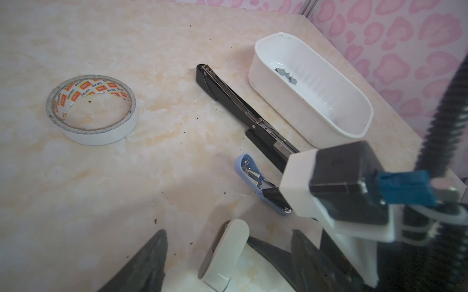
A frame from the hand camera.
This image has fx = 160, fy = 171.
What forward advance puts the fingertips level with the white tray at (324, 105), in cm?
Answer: 32.4
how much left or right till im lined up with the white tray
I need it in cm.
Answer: right 23.5
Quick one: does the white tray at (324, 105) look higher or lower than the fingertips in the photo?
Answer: higher
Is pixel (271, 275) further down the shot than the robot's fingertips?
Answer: yes
